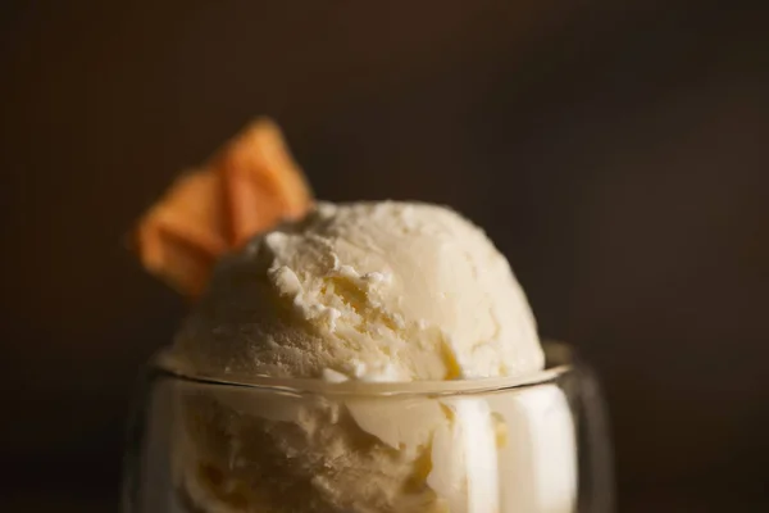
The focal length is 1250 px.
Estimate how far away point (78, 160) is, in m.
0.30
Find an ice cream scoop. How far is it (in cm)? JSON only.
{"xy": [364, 302], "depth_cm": 19.1}
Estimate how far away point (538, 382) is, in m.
0.19
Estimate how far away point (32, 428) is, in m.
0.30
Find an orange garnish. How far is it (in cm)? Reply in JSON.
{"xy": [222, 208], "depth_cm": 23.3}
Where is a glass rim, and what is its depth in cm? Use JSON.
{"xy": [380, 387], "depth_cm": 17.7}
